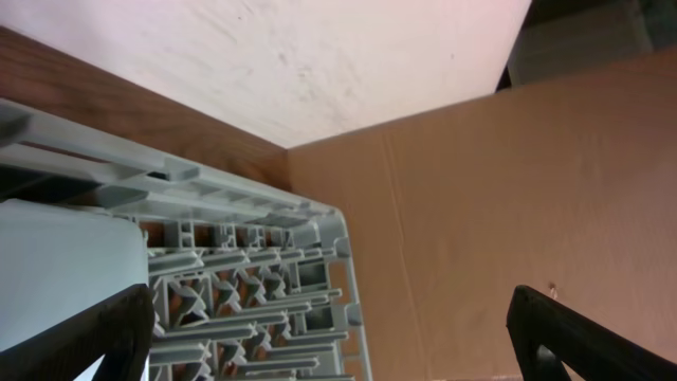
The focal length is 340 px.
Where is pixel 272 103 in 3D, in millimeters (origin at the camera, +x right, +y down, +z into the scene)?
(-77, -105, 422)

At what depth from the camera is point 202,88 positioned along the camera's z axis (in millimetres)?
355

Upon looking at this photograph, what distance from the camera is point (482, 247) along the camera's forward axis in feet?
1.651

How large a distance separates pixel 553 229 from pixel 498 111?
0.186m

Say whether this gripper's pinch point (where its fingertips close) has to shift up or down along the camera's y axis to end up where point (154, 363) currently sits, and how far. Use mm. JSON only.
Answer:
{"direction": "down", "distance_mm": 91}

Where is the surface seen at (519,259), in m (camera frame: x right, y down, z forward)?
(0.263, 0.101, 0.486)

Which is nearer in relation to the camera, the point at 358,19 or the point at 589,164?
the point at 358,19

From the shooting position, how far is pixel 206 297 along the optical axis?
31.6cm

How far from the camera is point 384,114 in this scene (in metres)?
0.533

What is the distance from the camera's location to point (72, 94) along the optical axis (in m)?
0.259

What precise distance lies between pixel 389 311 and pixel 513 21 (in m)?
0.420

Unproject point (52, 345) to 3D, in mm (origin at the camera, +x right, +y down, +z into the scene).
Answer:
(-53, 29, 64)

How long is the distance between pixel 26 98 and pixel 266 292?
28.9 centimetres

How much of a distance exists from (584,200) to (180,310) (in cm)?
51.2

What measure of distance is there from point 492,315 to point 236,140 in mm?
440

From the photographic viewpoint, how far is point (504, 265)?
19.38 inches

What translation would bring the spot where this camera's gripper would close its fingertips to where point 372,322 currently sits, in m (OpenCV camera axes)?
(0.060, 0.177, 0.449)

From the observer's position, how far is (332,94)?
42.8 centimetres

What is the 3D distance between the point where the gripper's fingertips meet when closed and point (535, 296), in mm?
50

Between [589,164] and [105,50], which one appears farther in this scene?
[589,164]

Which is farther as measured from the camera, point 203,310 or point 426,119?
point 426,119

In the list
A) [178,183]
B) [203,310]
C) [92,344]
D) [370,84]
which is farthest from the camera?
[370,84]

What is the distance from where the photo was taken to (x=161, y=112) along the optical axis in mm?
345

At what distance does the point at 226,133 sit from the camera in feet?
1.478

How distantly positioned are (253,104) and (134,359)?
0.365m

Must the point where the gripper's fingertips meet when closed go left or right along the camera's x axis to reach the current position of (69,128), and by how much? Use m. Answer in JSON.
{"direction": "left", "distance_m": 0.113}

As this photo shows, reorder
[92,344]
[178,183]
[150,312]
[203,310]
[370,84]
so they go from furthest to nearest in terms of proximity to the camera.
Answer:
[370,84], [203,310], [178,183], [150,312], [92,344]
